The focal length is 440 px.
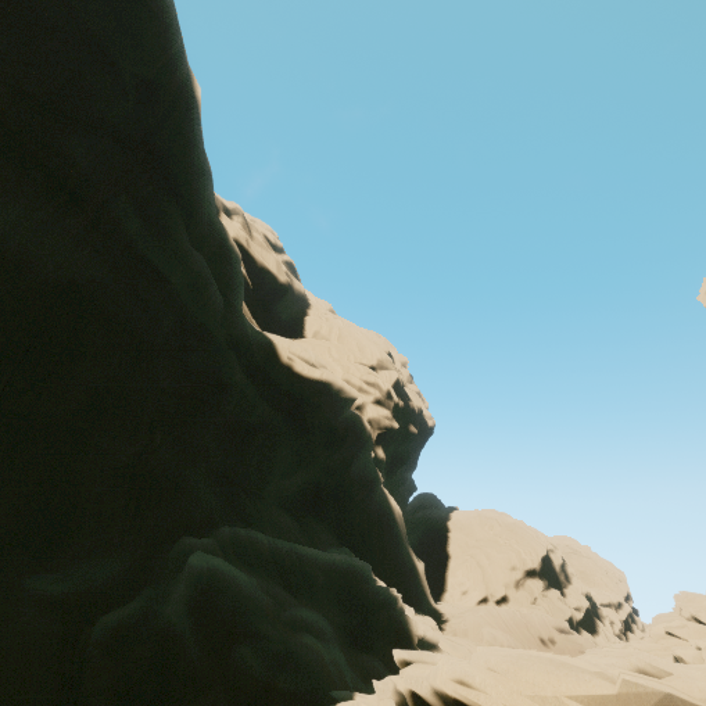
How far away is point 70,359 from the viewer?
15.5 meters

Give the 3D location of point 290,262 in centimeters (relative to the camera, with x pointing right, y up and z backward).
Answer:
(-847, 1217, -5956)

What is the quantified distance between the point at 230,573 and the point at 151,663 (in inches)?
126

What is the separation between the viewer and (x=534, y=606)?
40540mm

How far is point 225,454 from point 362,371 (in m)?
24.7

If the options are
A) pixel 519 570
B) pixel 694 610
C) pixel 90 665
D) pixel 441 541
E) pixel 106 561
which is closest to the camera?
pixel 90 665

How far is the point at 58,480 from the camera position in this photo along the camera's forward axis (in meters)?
14.2

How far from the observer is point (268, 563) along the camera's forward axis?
18461mm

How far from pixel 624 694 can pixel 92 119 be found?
860 inches

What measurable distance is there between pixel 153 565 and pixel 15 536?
5023mm

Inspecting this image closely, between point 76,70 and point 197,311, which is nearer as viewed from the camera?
point 76,70

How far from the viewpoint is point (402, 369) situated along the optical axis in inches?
2598

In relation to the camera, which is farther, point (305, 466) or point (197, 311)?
point (305, 466)

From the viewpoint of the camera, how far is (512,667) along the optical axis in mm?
5831

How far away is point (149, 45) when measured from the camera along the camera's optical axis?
18.5 m

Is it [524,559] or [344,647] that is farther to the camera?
[524,559]

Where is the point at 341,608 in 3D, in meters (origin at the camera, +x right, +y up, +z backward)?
(-0.53, -11.69, -20.59)

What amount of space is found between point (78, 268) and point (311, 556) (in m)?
15.9

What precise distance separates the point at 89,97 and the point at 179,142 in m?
3.79

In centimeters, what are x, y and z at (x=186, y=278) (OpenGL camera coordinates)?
(-754, 339, -1996)

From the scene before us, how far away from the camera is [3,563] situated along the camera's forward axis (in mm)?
13003

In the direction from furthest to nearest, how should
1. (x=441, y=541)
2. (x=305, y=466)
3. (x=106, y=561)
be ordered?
(x=441, y=541) → (x=305, y=466) → (x=106, y=561)

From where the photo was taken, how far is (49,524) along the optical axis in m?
13.6
